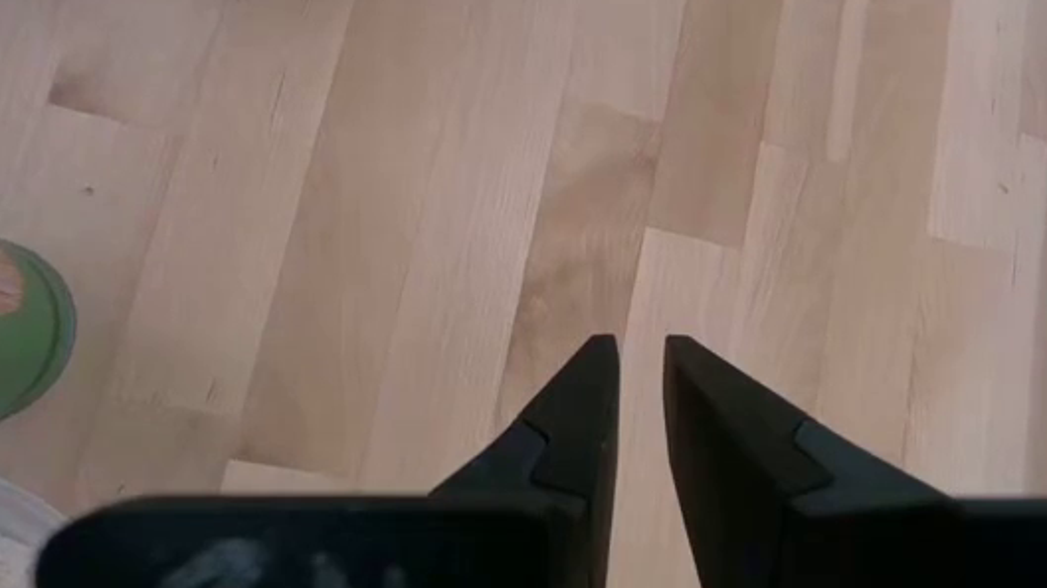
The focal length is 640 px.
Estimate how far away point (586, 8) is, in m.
0.286
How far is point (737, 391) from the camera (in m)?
0.084
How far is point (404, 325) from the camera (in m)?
0.254
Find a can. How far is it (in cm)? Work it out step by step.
Pixel: (12, 295)
Opposite edges: (13, 244), (13, 412)
Apparent span = 412 − 244 = 168 px
True span ≈ 5.7 cm
Depth = focal length × true span / apparent span = 640 × 5.7 / 168 = 21.7 cm
